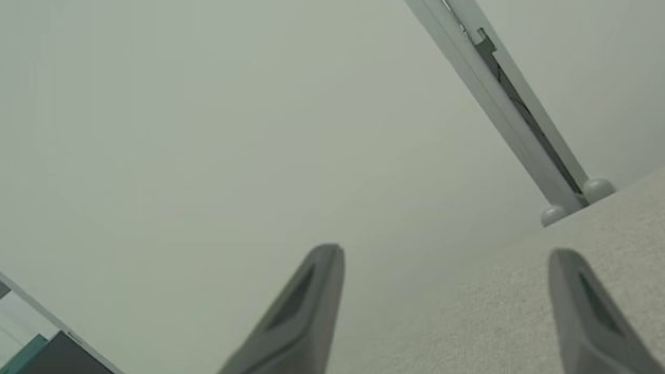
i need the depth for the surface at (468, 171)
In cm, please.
That's 70.5 cm.

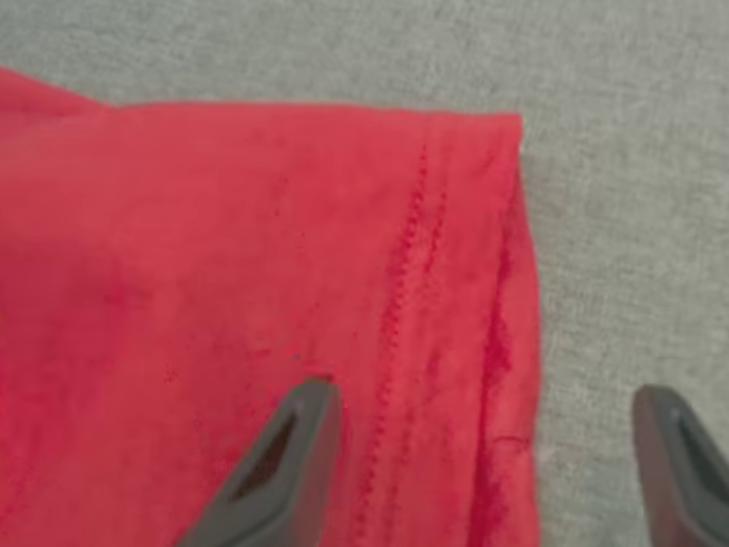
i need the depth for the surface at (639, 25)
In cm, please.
That's 17.0 cm.

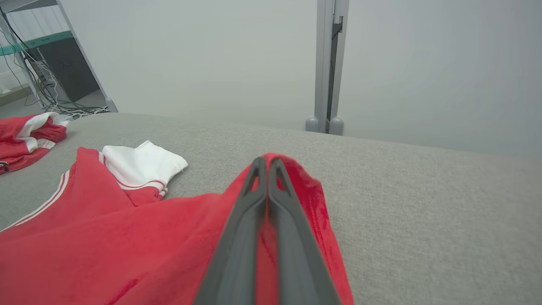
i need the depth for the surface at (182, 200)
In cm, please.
That's 21.1 cm.

